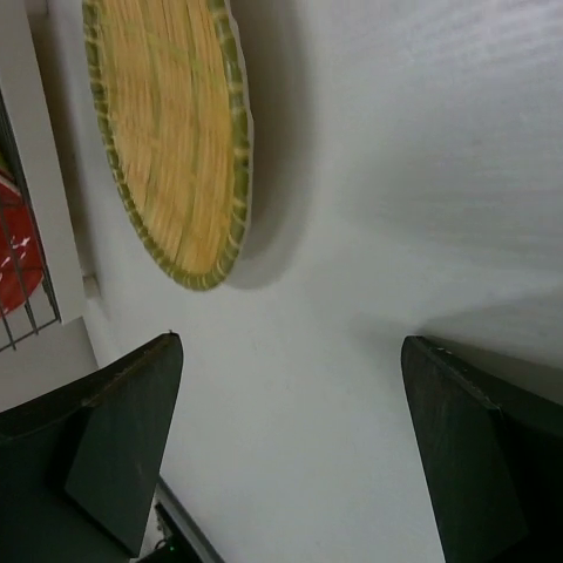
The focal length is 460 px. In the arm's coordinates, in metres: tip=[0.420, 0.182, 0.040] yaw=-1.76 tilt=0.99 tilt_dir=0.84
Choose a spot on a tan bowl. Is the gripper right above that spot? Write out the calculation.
Tan bowl: at (173, 141)
Where the gripper would land: (364, 314)
Gap right in the picture ≈ -0.129 m
Gap up in the picture ≈ 0.052 m
Picture right, in the arm's axes = (cos(yaw), sin(yaw)) = (cos(-1.76), sin(-1.76)) = (-0.188, -0.982)
Picture up, in the arm's axes = (-sin(yaw), cos(yaw)) = (0.982, -0.188)
Move = gap right × picture right + gap up × picture up = -0.129 × (-0.188, -0.982) + 0.052 × (0.982, -0.188) = (0.075, 0.117) m
Goal = tip + move = (0.420, 0.182) + (0.075, 0.117) = (0.495, 0.299) m
Distance to move = √(0.075² + 0.117²) = 0.139 m
Lined up (within 0.02 m)? 0.139 ≥ 0.02, so no
